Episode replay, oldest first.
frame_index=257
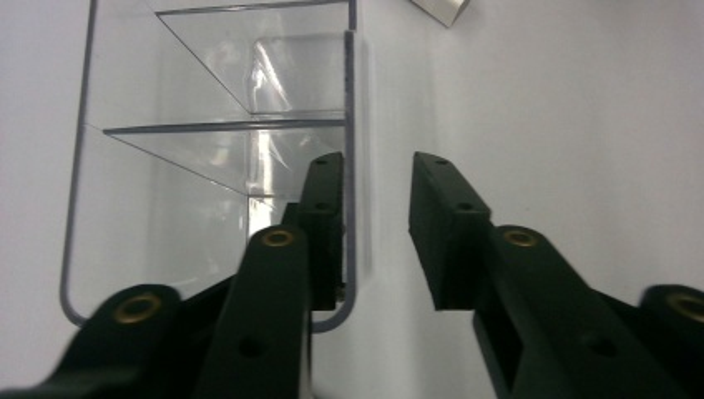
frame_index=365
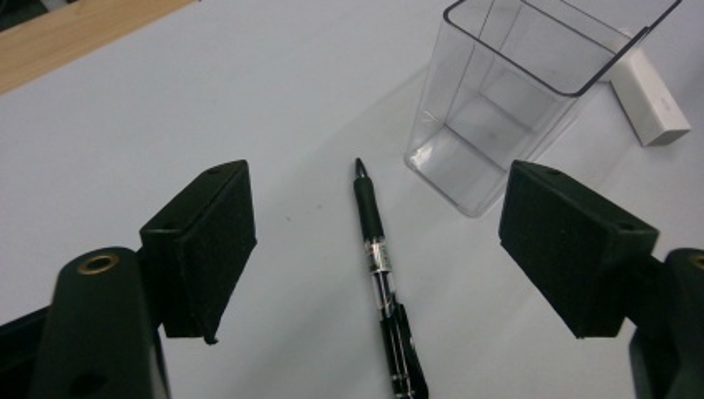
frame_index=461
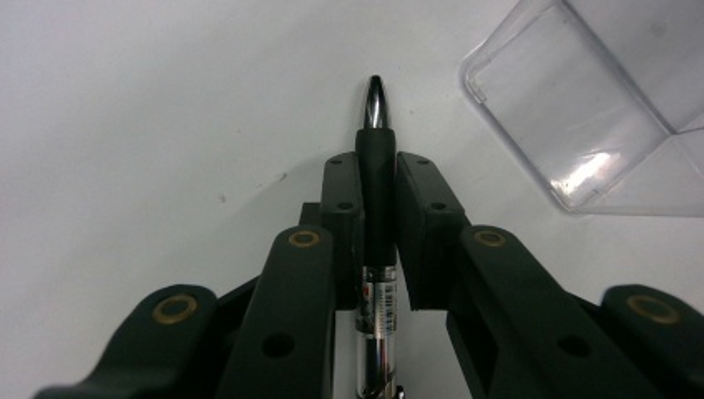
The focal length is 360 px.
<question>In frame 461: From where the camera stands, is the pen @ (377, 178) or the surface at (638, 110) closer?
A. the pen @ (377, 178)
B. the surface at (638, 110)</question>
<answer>A.</answer>
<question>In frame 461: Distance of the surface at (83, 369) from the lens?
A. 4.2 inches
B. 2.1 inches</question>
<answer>A.</answer>
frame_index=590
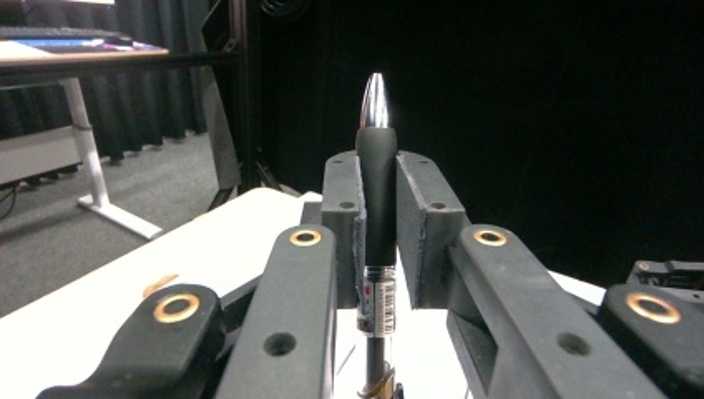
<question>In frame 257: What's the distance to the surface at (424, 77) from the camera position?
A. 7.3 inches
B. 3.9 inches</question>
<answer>A.</answer>
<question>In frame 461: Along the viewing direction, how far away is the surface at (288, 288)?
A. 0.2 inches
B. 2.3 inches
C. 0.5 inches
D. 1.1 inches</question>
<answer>B.</answer>
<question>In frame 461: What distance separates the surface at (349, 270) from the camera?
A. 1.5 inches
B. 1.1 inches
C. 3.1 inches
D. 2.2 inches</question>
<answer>C.</answer>
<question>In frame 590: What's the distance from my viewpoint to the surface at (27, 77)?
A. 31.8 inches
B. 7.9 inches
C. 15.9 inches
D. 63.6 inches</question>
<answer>A.</answer>
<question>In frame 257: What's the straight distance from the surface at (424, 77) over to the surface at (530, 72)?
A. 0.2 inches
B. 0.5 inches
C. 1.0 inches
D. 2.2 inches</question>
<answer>D.</answer>
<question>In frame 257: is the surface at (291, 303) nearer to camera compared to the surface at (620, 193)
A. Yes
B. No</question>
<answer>A.</answer>
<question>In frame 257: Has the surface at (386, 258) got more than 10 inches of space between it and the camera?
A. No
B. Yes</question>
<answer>A.</answer>
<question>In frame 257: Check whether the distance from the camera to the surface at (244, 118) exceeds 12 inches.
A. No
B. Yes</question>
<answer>A.</answer>
